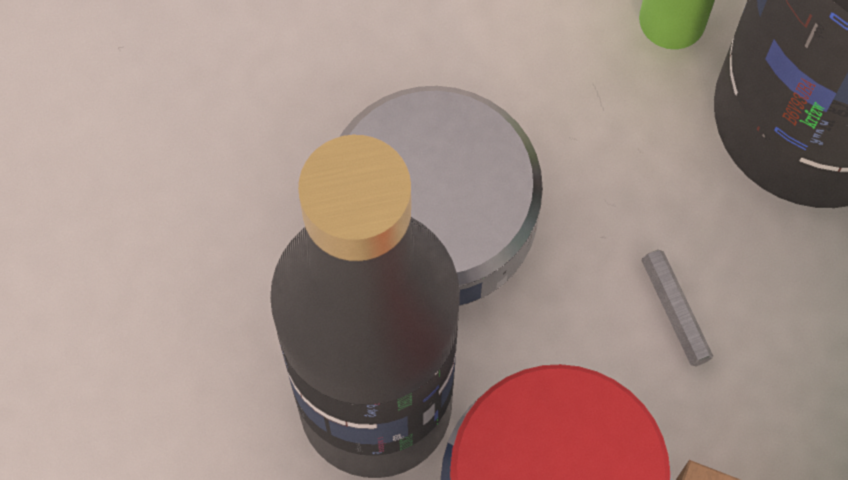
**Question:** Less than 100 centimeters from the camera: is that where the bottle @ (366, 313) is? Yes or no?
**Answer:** Yes

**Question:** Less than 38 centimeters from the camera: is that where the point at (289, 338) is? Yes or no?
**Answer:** No

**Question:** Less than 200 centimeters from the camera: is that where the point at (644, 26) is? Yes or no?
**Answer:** Yes

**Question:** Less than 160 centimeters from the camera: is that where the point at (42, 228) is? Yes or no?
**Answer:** Yes

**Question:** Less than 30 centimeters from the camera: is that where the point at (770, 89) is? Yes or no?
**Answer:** No

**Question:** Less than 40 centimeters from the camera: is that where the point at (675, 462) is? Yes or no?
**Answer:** No

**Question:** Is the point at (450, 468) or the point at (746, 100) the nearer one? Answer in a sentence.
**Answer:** In the comparison between the point at (450, 468) and the point at (746, 100), the closer to the camera is the point at (450, 468).

